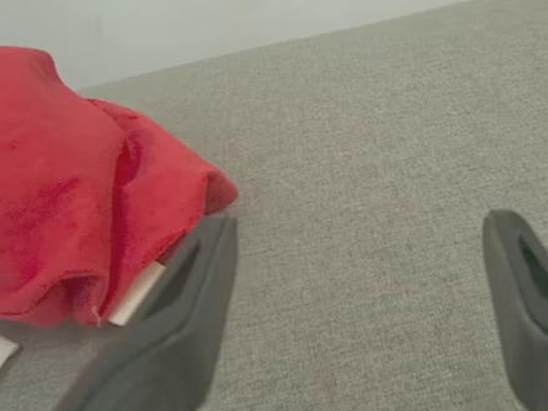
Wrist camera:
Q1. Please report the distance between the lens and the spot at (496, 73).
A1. Its depth is about 31.3 centimeters.

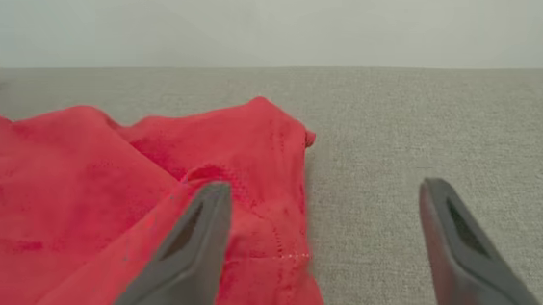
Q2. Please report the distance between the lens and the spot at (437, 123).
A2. Its depth is about 30.3 centimeters.

